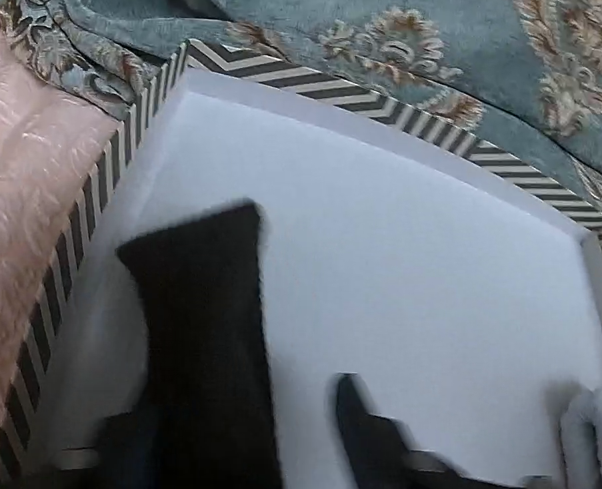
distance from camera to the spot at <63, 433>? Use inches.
4.3 inches
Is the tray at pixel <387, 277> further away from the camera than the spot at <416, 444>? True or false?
True
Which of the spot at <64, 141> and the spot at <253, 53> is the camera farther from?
The spot at <253, 53>
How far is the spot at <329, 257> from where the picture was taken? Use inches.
7.4 inches
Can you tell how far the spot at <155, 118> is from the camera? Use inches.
7.1 inches
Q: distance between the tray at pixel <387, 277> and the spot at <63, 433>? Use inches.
6.0 inches
